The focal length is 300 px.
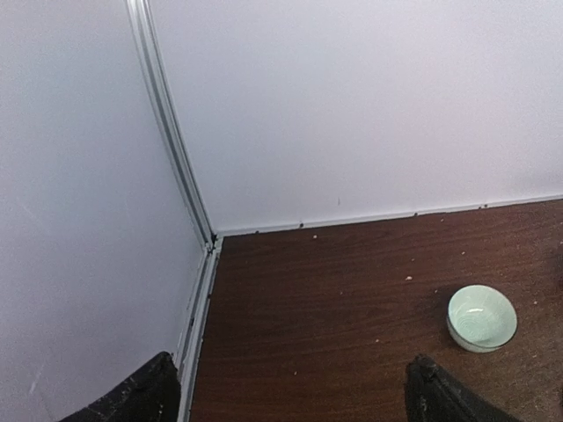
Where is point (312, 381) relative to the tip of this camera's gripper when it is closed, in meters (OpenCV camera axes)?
(0.032, 0.173, 0.280)

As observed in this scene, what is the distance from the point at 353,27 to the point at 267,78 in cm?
18.2

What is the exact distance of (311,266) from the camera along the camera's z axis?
1.822 feet

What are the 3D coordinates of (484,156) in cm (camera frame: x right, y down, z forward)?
(45.1, -14.7, 57.3)

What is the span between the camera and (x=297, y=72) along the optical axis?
490 mm

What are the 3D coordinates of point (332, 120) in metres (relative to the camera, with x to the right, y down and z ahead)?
(0.084, -0.191, 0.542)

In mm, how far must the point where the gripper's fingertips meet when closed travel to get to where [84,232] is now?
312

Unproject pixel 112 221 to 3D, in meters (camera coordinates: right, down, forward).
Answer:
(-0.235, 0.003, 0.346)

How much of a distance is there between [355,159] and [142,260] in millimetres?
440

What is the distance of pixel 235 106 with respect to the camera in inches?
20.62

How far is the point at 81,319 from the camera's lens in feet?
0.843

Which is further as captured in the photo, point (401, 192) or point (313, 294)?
point (401, 192)

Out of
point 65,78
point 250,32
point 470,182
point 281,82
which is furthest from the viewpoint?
point 470,182

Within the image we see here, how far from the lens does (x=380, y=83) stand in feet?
1.636

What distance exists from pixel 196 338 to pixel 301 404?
8.37 inches

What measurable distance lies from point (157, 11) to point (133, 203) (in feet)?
1.159

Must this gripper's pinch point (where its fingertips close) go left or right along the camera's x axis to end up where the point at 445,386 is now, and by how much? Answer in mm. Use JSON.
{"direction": "right", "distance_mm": 44}

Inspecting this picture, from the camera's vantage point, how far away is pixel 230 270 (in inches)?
22.59

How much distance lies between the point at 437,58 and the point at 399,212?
349 millimetres

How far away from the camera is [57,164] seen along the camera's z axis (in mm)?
249

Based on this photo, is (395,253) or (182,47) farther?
(395,253)

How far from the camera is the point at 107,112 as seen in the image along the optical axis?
0.347 m

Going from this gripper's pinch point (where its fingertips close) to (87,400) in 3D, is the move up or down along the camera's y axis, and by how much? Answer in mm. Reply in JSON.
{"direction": "down", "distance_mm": 142}

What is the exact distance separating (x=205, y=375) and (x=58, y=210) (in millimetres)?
310

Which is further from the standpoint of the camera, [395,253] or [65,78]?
[395,253]

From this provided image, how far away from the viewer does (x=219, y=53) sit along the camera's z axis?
0.465m

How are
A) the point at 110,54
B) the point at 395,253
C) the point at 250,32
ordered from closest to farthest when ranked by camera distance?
the point at 110,54, the point at 250,32, the point at 395,253
